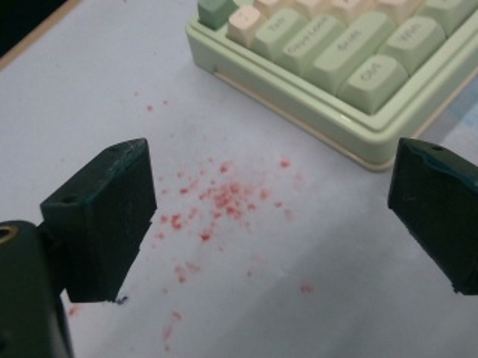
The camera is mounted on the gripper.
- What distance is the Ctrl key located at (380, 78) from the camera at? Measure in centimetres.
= 12.2
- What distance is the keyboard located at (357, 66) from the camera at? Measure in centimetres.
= 13.3
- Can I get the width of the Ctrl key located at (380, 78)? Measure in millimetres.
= 23
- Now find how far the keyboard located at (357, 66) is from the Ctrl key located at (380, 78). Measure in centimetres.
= 1.4
